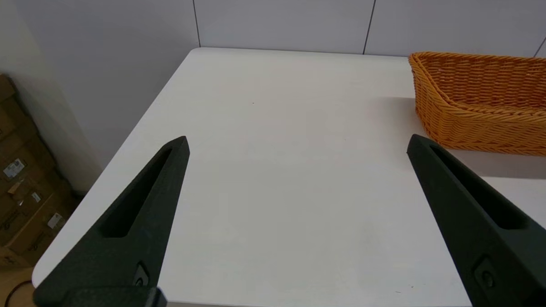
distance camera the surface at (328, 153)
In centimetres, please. Somewhere near 43.2 centimetres.
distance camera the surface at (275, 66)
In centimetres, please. Somewhere near 65.6 centimetres.
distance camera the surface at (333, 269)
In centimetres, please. Somewhere near 29.0 centimetres.
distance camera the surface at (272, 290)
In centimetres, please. Somewhere near 27.3 centimetres.
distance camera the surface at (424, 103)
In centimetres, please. Somewhere near 45.6 centimetres.
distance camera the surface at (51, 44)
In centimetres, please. Somewhere near 75.1 centimetres.
